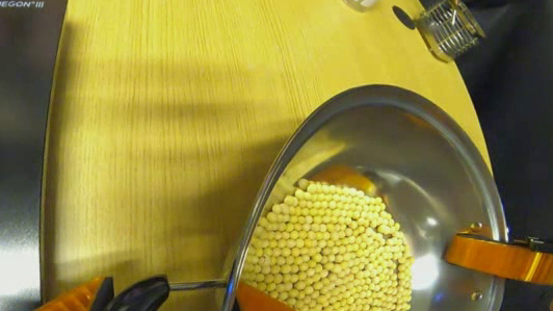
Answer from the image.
- The spot at pixel (375, 15) or the spot at pixel (181, 253), which one's closer?
- The spot at pixel (181, 253)
- What distance separates the spot at pixel (375, 15) from the spot at pixel (11, 174), in cm?
- 51.9 centimetres
- Let me check the distance from the spot at pixel (119, 16) to the spot at pixel (386, 166). I need it in cm.
- 25.6 centimetres
- Give me the range from the camera to the spot at pixel (114, 179). I need it in cm.
- 19.5 centimetres
- The spot at pixel (75, 240) from the spot at pixel (181, 253), distance, in cm?
- 7.0 centimetres
